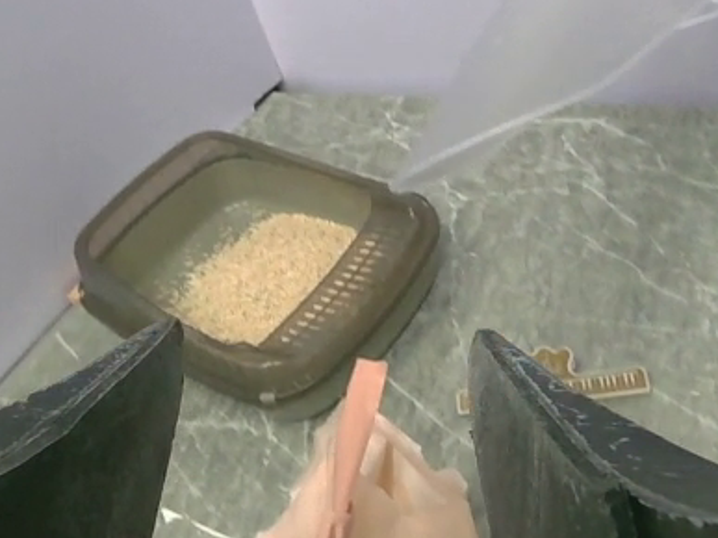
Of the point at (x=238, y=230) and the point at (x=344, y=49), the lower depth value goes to the point at (x=238, y=230).
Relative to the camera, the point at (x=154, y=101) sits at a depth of ninety-one centimetres.
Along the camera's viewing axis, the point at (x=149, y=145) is ninety-two centimetres out.
